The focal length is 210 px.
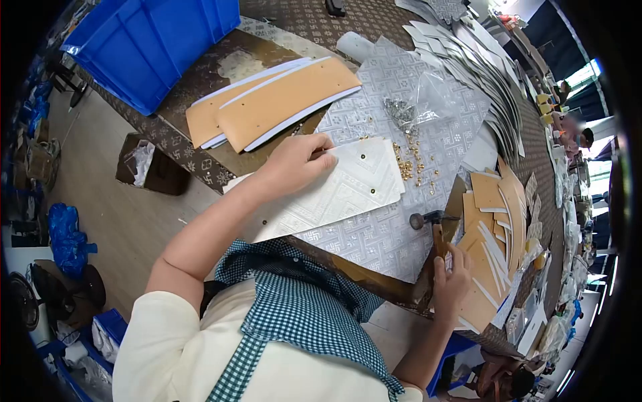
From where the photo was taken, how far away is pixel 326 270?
50.6 cm

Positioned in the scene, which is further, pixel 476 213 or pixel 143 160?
pixel 143 160

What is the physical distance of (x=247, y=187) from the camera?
0.819ft

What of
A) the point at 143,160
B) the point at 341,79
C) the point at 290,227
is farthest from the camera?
the point at 143,160

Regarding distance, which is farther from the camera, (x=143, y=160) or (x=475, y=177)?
(x=143, y=160)

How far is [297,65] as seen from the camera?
0.362 m

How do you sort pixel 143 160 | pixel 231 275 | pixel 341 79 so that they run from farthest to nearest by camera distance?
pixel 143 160
pixel 231 275
pixel 341 79

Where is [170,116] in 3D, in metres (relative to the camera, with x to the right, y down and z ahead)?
(-0.306, -0.181, 0.331)

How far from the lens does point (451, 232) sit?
38.6 centimetres

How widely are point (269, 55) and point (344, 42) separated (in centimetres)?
17.7

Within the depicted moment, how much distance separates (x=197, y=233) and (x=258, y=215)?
0.369ft

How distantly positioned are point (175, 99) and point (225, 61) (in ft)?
0.468

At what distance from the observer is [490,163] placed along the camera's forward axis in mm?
423

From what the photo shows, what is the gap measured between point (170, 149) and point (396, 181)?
1.452 feet

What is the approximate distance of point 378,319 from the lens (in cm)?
109.4

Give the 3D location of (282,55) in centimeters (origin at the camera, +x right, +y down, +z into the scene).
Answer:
(-7.0, -32.9, 37.8)

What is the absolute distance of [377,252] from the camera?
354 mm

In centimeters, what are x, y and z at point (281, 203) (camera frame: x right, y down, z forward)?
(-5.2, 0.5, 32.8)

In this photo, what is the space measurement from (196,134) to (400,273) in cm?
47.2

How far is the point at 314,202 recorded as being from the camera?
328 millimetres

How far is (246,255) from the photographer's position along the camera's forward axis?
426 millimetres

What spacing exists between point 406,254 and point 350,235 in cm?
12.5
